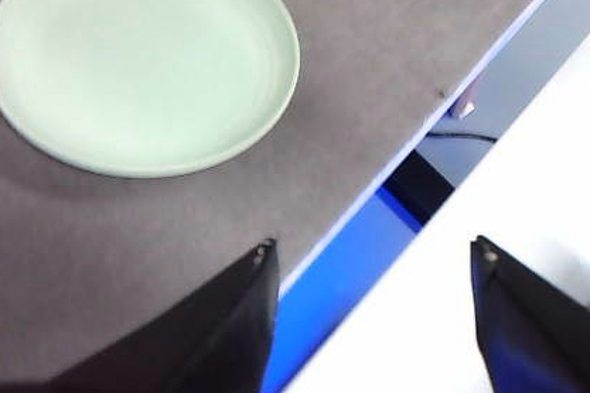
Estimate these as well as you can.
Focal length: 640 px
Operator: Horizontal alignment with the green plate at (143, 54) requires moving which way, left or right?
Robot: left
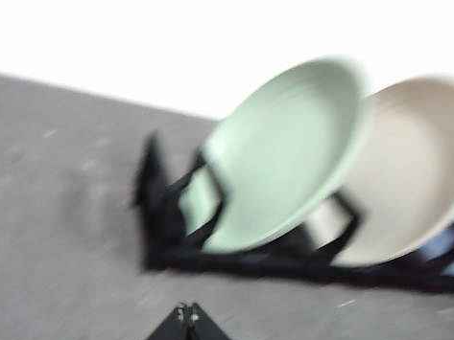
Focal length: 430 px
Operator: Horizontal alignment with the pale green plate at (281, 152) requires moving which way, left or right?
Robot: right
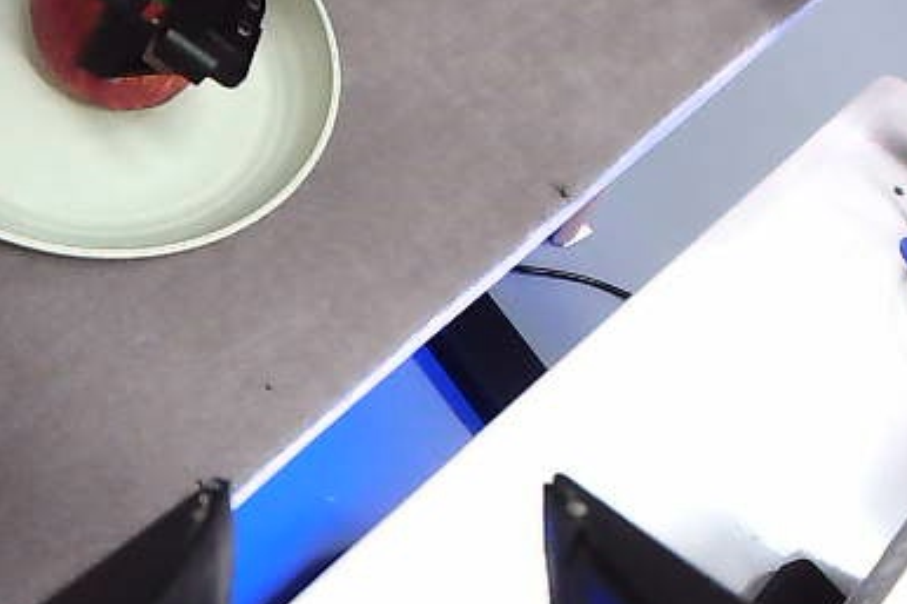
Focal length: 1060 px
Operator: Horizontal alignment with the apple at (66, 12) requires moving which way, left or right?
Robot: left
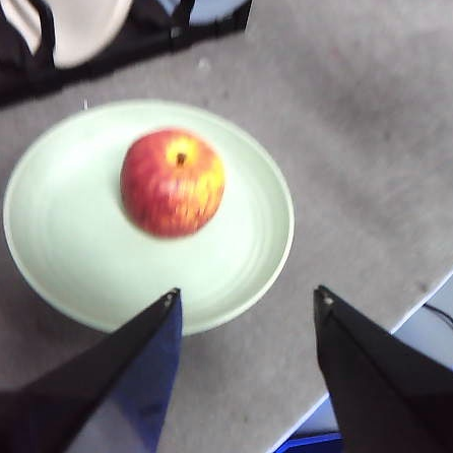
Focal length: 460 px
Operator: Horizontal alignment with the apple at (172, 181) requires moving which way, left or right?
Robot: left
